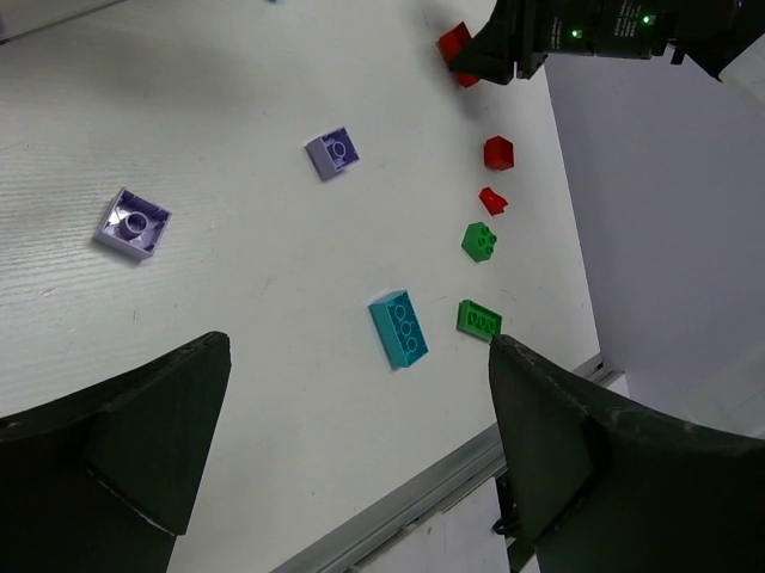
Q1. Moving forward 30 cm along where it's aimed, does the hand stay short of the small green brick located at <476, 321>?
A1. Nope.

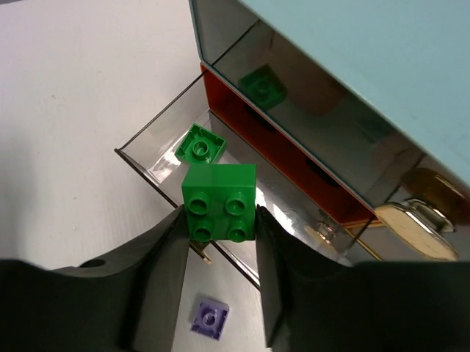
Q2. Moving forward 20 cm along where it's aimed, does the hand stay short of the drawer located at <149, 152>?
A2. Nope.

